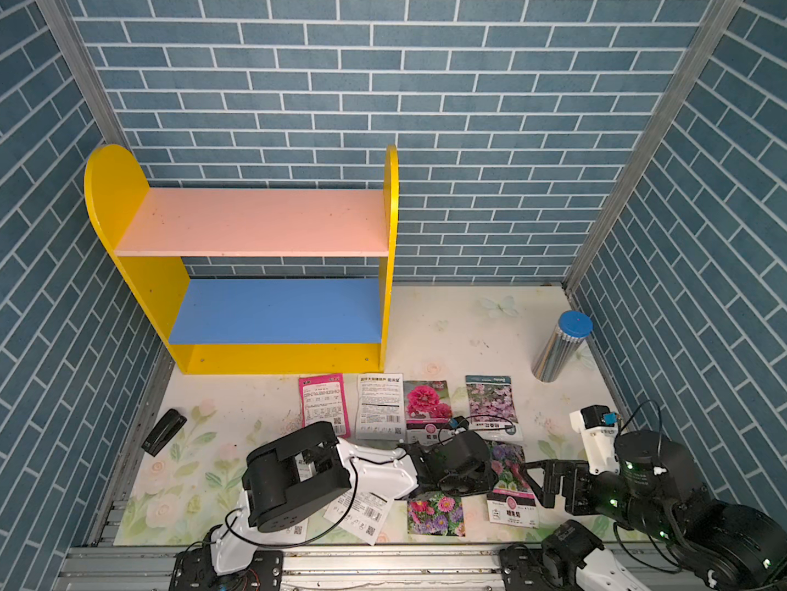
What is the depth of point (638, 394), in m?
0.981
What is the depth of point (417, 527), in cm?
80.4
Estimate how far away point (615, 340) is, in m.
1.065
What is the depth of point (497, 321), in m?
1.155
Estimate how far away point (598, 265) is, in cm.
114.1
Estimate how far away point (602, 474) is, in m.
0.547
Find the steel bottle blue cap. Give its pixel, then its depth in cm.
(564, 340), 90.1 cm
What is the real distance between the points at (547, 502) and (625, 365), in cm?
63.7
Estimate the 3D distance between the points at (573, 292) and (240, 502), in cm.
115.4
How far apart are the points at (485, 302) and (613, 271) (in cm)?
33.7
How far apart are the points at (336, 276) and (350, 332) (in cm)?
36.0
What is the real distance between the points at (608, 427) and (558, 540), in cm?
24.1
